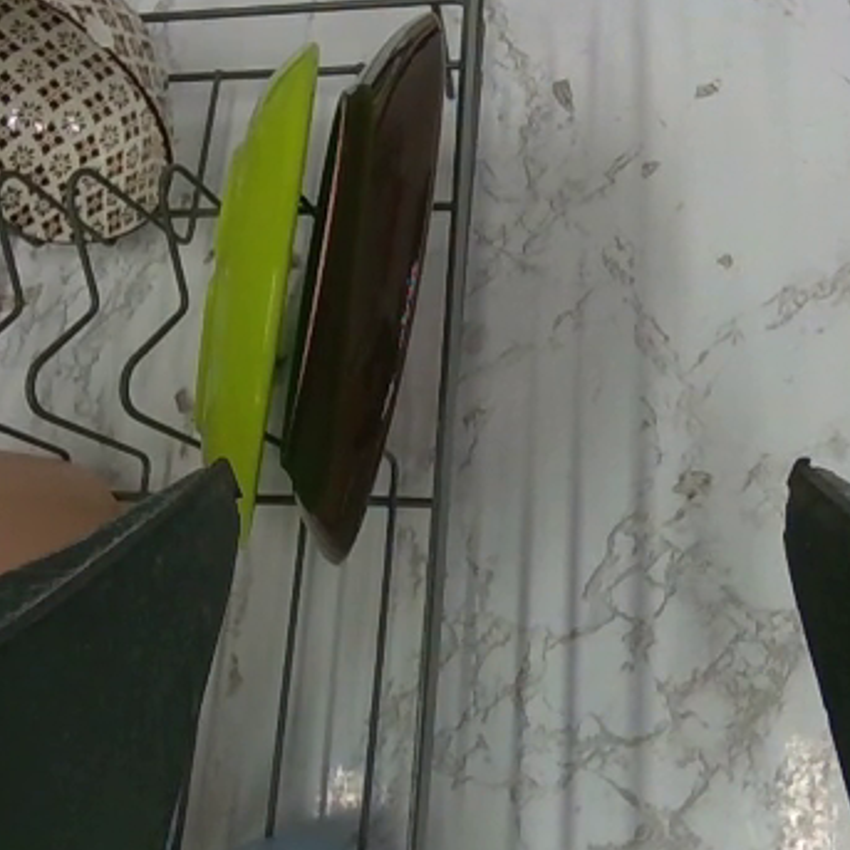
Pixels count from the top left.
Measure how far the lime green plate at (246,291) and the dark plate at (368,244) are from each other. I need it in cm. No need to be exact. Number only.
3
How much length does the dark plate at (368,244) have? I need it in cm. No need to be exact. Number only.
14
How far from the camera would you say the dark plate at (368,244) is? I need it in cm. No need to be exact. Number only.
22
